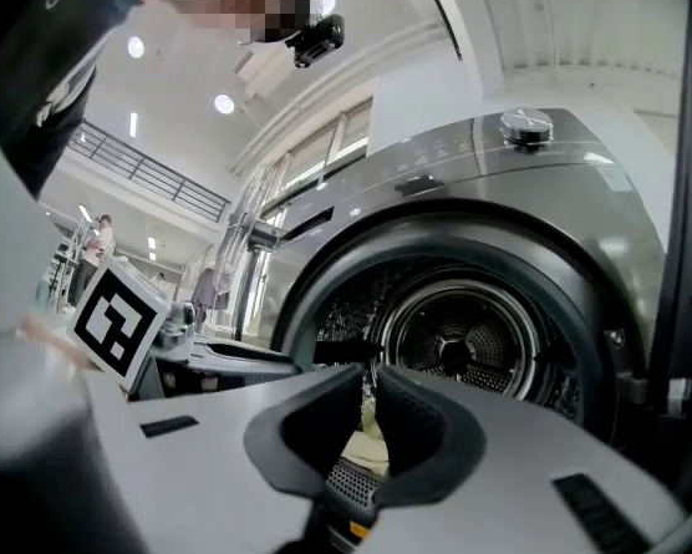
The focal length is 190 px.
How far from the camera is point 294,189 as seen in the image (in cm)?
277.2

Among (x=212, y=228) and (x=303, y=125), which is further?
(x=212, y=228)

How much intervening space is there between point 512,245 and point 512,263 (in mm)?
17

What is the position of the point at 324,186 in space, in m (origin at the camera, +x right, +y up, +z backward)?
(-0.046, 0.179, -0.351)

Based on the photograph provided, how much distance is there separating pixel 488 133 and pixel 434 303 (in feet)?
1.802

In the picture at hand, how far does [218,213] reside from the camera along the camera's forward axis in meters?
4.226

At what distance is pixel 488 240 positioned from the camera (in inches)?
6.04

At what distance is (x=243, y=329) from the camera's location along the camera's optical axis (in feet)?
3.051

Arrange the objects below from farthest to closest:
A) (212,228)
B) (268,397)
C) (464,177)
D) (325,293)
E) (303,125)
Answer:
1. (212,228)
2. (303,125)
3. (325,293)
4. (464,177)
5. (268,397)

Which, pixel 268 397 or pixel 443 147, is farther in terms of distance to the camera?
pixel 443 147

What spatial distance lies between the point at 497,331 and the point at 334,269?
0.540 meters

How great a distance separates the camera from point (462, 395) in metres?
0.059

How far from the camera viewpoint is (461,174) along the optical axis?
17.0 centimetres

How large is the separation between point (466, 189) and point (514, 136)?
0.347ft

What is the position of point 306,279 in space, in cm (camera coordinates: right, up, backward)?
(-6.6, -0.4, -31.7)

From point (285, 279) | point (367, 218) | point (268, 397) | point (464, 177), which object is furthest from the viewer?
point (285, 279)

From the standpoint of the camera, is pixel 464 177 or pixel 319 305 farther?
pixel 319 305

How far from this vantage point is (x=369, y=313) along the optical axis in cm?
69.7

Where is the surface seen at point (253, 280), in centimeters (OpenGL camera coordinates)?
(-51.8, -2.2, -101.1)

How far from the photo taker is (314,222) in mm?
328

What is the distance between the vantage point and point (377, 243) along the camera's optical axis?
241 millimetres

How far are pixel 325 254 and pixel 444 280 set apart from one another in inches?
18.64

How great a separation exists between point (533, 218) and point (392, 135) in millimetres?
1844
